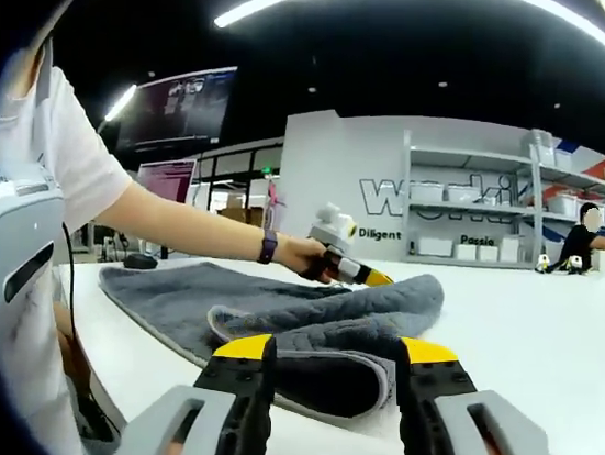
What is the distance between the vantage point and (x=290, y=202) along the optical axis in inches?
119.68

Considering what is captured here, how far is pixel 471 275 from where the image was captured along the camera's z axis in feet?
2.309

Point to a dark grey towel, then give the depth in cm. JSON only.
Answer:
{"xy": [295, 322], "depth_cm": 23.2}

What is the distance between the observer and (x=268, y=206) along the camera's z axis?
9.404 ft

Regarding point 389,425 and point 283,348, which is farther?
point 283,348

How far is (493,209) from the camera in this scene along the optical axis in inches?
66.10

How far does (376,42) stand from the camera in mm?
1627

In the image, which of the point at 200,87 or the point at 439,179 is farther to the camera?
the point at 439,179

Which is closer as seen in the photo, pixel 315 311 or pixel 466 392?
pixel 466 392

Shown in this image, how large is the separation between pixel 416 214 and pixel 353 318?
2640mm

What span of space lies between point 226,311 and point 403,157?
9.543 ft

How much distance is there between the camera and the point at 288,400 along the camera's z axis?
5.01 inches

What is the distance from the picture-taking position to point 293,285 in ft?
1.552

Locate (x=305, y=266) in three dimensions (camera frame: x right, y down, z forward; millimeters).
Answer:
(6, 74, 439)

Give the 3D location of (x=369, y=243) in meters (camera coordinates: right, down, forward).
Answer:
(0.813, 0.194, 2.751)

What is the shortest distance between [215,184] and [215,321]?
14.823 ft

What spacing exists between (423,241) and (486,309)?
7.045ft

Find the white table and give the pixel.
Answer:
(559, 344)

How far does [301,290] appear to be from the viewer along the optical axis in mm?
428
